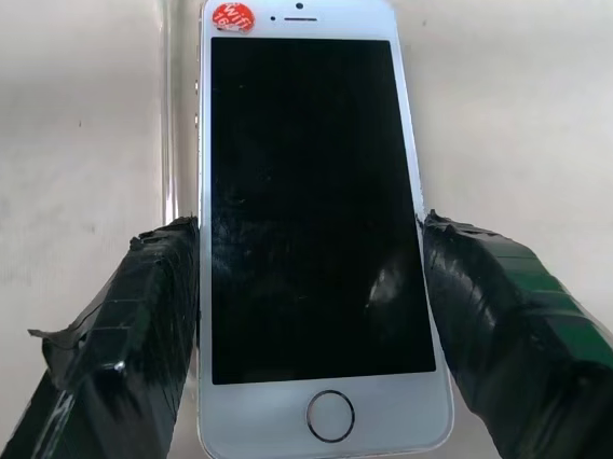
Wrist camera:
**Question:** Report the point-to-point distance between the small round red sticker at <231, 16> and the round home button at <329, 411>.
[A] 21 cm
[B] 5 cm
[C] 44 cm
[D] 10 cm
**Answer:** D

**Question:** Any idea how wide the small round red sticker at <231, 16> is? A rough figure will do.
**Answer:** 1 cm

